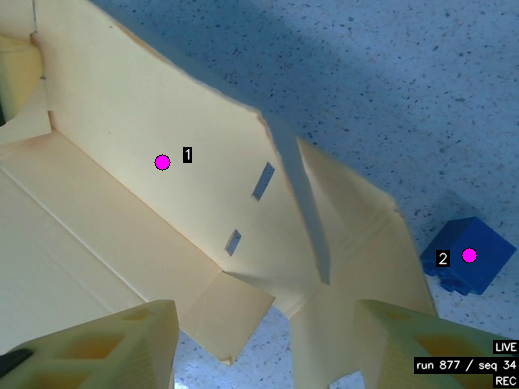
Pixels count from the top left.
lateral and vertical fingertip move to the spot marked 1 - Left 0.050 m and up 0.019 m
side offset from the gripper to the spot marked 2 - Right 0.129 m
